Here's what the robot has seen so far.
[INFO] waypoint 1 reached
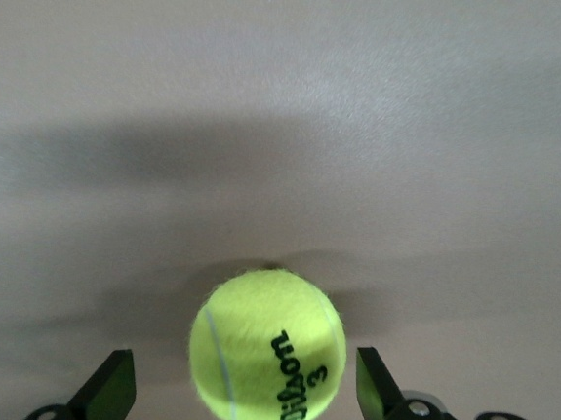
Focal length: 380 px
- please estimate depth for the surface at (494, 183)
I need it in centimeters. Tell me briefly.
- Looks like 18.3cm.
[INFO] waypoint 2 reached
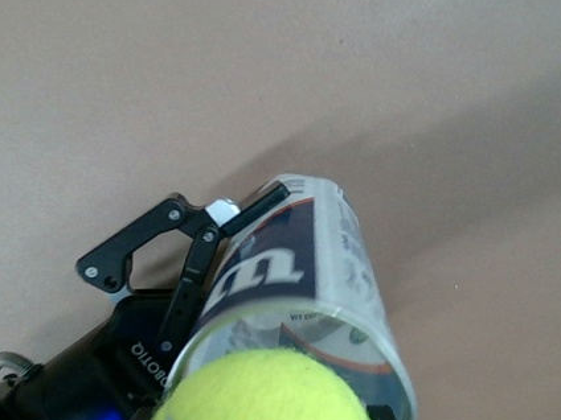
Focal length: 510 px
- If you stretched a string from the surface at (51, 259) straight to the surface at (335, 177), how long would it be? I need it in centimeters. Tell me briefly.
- ~20.7cm
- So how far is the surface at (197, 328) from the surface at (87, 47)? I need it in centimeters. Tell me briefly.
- They're about 22.5cm apart.
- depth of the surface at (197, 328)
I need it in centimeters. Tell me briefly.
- The camera is 17.9cm from the surface at (197, 328).
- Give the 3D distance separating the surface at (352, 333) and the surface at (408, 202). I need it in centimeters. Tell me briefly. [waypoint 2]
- Estimated: 18.8cm.
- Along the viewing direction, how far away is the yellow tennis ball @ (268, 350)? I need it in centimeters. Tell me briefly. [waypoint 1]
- Around 13.7cm.
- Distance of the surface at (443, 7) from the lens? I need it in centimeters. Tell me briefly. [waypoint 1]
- Estimated at 16.5cm.
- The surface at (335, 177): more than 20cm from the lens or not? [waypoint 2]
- Yes.
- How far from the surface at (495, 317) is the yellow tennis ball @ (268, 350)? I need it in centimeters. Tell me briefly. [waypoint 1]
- Close to 13.4cm.
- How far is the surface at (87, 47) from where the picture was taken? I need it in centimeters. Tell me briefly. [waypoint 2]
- Around 32.7cm.
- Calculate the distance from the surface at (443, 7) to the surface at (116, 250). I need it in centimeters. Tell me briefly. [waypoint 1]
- Somewhere around 18.6cm.
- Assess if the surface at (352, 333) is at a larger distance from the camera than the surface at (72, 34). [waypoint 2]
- No.
